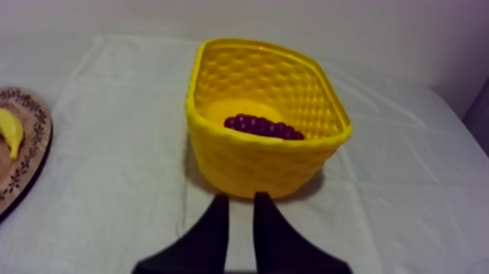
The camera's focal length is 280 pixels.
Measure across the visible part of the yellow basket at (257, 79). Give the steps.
Physical size ~ 15.8 cm
Edge pixels: (186, 105), (346, 140)
Size in pixels = sqrt((346 - 186)**2 + (140 - 105)**2) = 164 px
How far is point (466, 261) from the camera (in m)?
0.292
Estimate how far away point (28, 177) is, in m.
0.255
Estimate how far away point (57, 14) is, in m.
0.495
